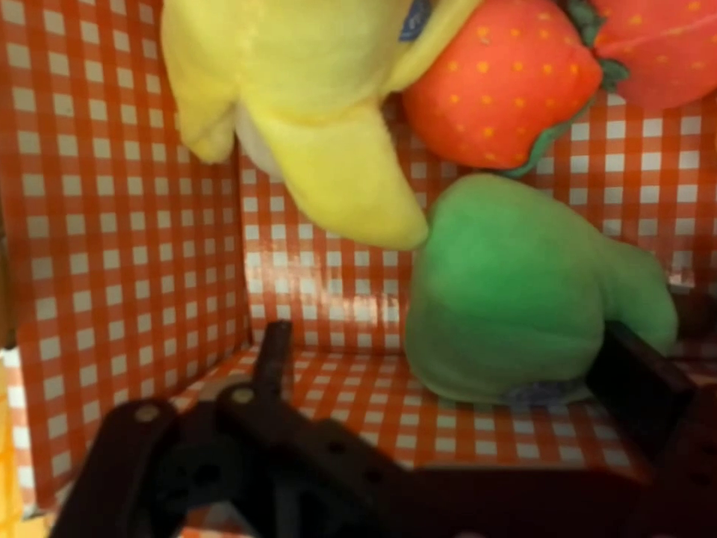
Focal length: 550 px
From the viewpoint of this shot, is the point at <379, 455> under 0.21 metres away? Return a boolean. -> True
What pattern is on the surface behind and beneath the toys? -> Red and white checks
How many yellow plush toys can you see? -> One
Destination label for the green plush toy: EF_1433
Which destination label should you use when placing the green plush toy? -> The green plush toy should go to the place labelled EF_1433.
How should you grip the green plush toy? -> Gently, around its soft body
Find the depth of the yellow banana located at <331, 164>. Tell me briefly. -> Estimated at 0.14 metres.
